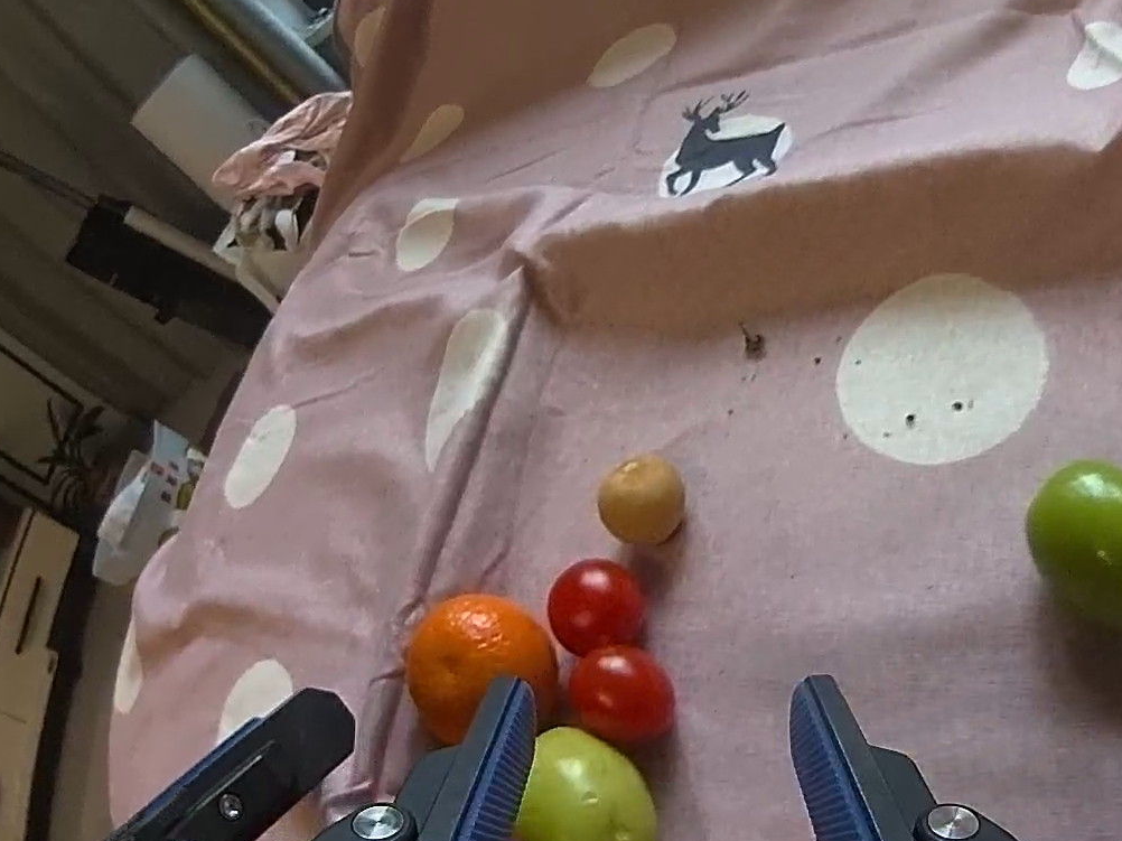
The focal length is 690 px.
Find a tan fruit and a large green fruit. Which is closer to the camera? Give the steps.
Tan fruit: pixel (643, 491), depth ~ 20.4 cm
Large green fruit: pixel (587, 820), depth ~ 15.0 cm
Depths: 15.0 < 20.4
Answer: large green fruit
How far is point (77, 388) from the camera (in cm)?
158.0
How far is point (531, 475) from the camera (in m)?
0.250
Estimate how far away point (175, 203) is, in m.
1.069
